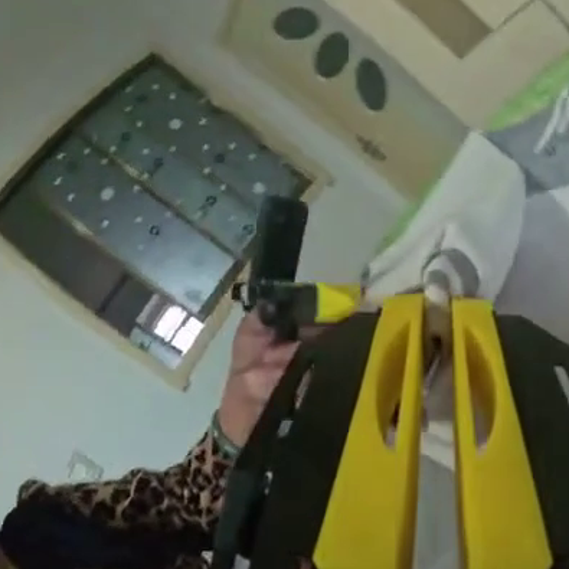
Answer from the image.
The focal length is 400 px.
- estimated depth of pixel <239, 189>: 246.7 centimetres
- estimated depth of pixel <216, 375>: 214.3 centimetres
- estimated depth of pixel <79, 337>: 205.3 centimetres
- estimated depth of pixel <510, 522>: 5.1 centimetres
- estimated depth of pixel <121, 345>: 208.6 centimetres
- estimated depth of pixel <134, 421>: 200.5 centimetres
